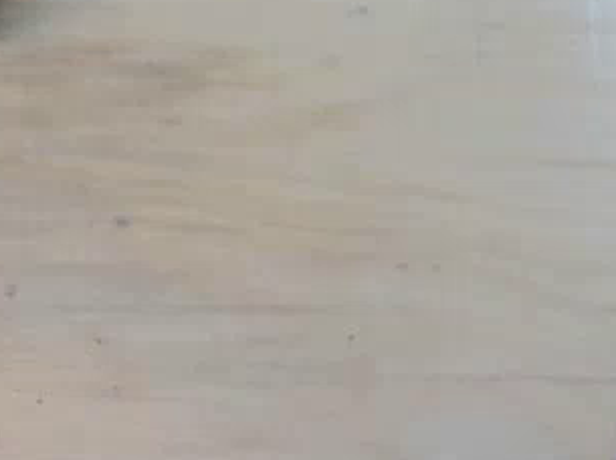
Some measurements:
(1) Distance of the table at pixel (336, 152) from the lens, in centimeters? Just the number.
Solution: 32.6
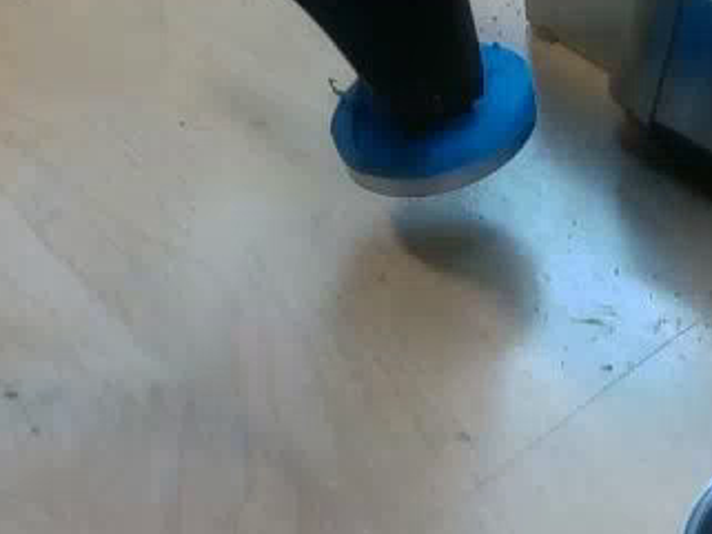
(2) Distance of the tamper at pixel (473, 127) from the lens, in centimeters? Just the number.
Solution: 32.4
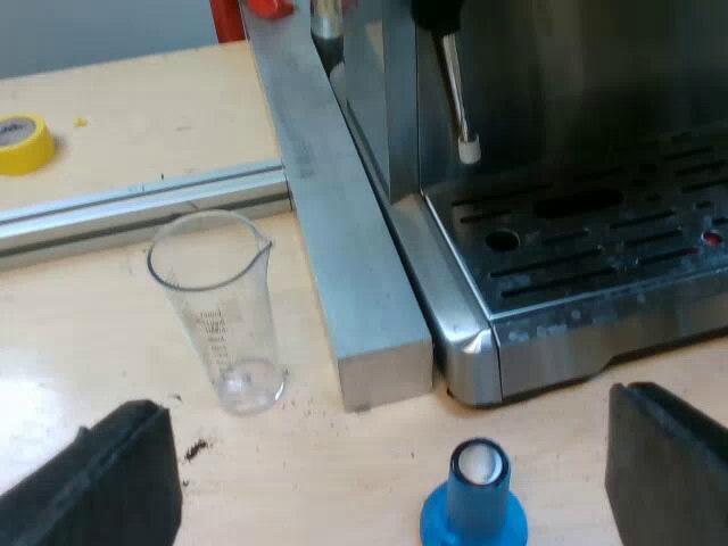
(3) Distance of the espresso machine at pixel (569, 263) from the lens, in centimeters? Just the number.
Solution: 38.3
